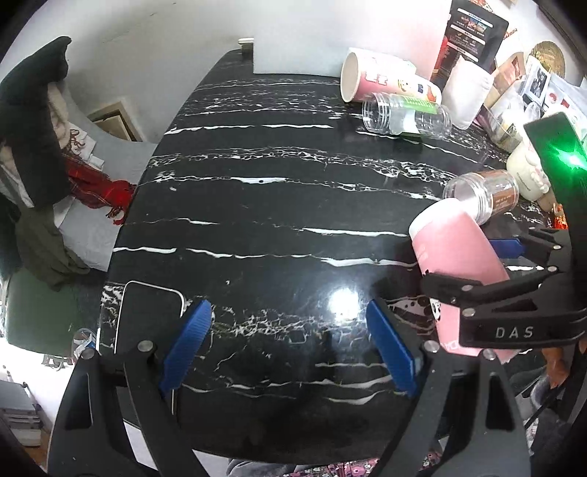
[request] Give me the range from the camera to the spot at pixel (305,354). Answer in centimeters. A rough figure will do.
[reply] 16 cm
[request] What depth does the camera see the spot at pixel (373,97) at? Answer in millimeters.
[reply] 236 mm
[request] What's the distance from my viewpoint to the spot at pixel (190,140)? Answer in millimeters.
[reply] 272 mm
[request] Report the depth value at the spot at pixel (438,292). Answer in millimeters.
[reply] 127 mm
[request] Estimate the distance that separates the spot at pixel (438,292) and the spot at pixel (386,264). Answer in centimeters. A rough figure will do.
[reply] 7 cm
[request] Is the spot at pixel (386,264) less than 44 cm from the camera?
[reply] yes
